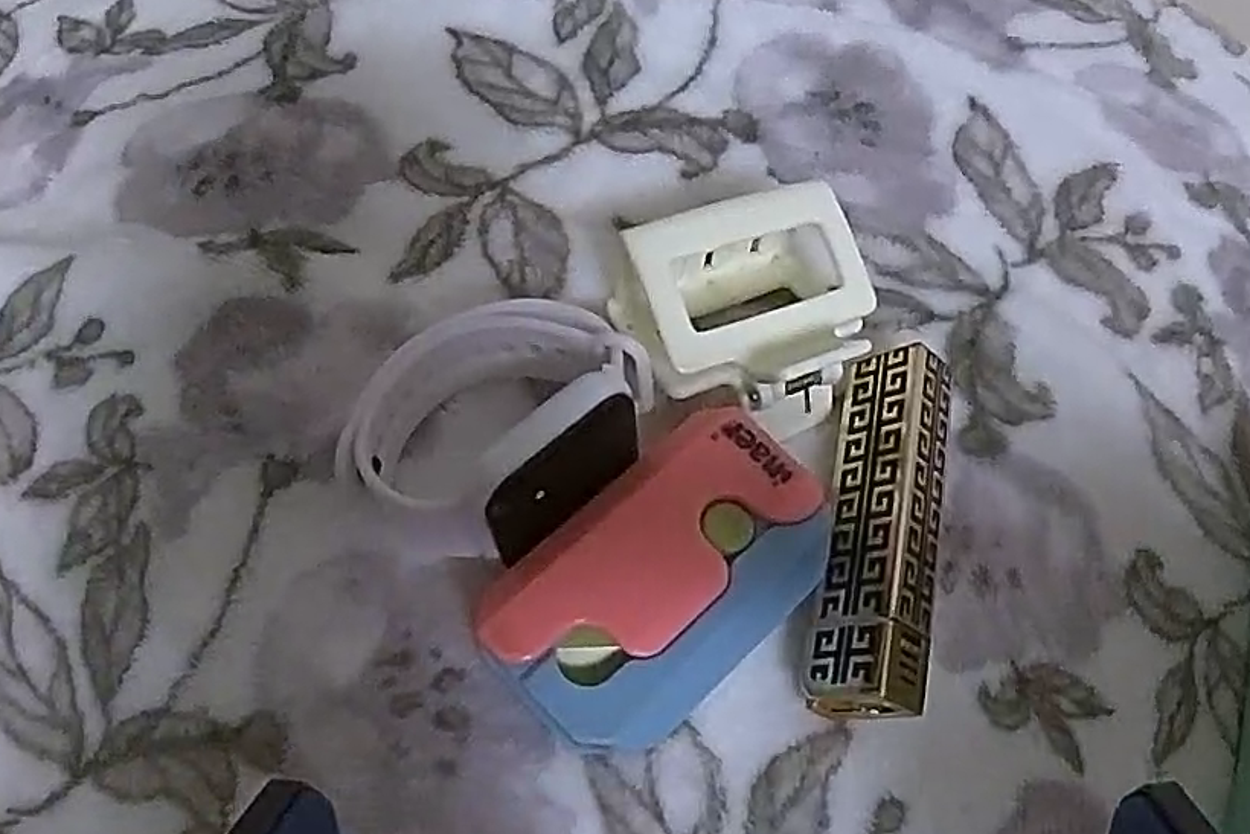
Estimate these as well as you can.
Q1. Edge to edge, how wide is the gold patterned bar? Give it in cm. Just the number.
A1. 2.2

